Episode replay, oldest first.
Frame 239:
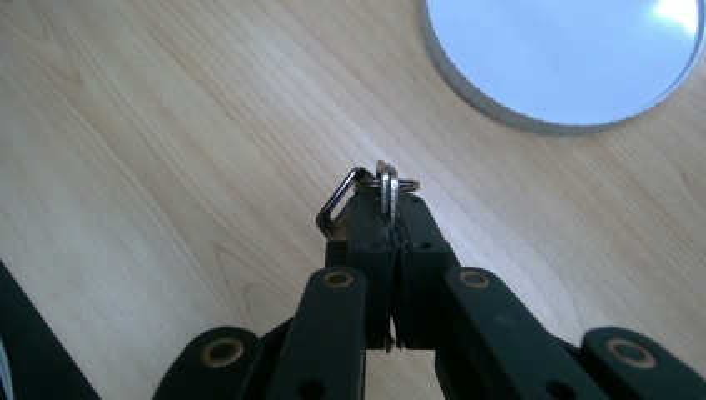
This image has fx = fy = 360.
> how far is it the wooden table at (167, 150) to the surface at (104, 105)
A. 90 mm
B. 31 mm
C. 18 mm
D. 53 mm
D. 53 mm
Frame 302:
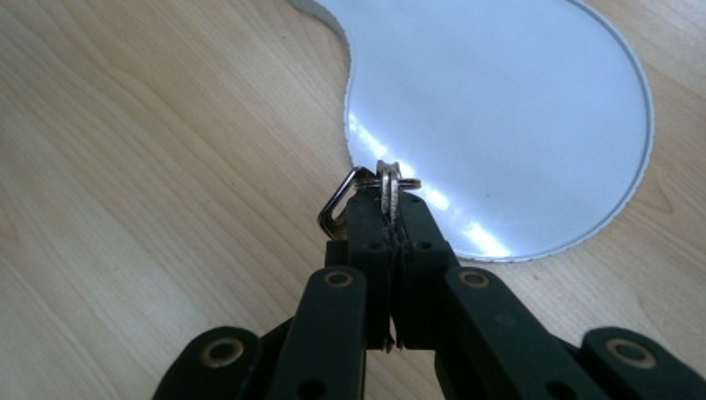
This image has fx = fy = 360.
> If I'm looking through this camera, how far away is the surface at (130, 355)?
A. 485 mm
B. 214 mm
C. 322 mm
B. 214 mm
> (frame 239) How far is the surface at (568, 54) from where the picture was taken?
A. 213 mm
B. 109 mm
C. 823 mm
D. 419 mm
A. 213 mm
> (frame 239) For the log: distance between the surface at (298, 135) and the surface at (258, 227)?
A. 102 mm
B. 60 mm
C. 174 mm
B. 60 mm
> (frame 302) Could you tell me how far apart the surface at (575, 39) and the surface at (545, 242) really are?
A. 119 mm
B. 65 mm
A. 119 mm
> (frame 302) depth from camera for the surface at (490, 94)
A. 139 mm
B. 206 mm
B. 206 mm
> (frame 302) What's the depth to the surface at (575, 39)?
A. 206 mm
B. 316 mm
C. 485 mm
A. 206 mm
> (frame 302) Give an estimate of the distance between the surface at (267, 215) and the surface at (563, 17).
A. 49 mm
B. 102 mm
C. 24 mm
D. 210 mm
D. 210 mm
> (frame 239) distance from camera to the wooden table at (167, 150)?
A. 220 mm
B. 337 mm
A. 220 mm
